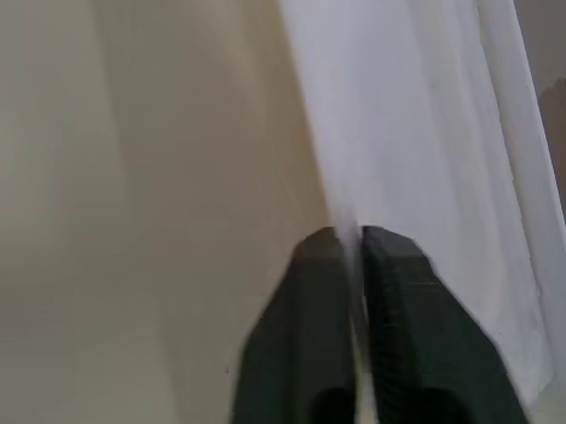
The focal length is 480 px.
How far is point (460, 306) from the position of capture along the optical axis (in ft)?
0.226

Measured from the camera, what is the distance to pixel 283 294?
7.2 centimetres

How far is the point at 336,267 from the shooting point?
0.075 metres

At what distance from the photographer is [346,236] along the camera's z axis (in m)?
0.089

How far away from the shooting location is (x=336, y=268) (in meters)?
0.075

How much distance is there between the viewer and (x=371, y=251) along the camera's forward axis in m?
0.081
